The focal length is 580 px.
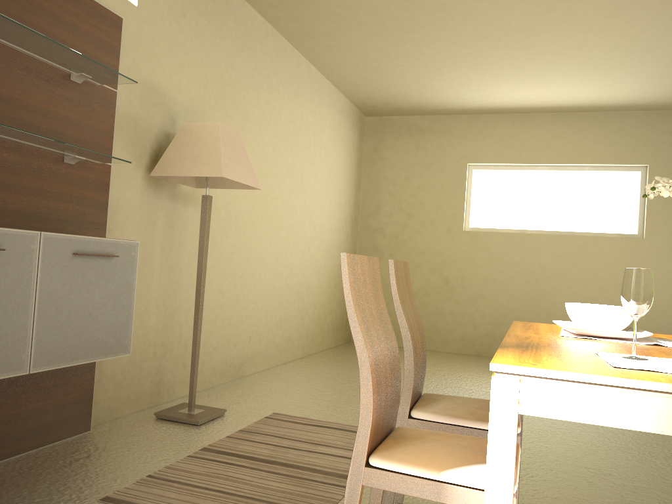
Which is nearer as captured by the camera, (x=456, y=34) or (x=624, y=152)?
(x=456, y=34)

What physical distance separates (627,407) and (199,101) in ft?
11.5

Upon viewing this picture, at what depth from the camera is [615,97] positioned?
625 centimetres

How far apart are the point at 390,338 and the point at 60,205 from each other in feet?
6.19

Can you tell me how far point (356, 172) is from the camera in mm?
7495

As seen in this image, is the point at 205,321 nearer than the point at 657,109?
Yes

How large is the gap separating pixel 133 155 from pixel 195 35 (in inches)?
41.8

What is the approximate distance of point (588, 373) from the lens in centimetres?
121

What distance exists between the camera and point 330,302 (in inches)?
268

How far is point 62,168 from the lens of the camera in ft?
9.35

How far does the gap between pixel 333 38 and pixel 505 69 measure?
1738 millimetres

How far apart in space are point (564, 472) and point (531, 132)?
496 centimetres

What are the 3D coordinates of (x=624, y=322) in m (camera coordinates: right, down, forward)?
(0.98, 0.24, 1.98)

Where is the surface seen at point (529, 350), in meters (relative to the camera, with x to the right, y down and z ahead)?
(0.52, 0.26, 1.55)

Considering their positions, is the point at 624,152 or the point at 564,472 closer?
the point at 564,472

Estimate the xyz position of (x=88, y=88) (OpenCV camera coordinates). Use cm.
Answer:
(-127, -84, 298)

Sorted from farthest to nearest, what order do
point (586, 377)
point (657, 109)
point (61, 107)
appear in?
point (657, 109)
point (61, 107)
point (586, 377)

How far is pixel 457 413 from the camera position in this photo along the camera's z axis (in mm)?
2102

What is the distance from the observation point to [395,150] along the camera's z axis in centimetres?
759

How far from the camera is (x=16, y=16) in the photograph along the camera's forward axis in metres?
2.56

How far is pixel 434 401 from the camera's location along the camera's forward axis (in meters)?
2.25

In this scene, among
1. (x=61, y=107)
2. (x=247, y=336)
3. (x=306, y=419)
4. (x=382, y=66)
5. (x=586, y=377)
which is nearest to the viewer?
(x=586, y=377)

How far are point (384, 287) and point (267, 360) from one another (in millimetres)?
2652
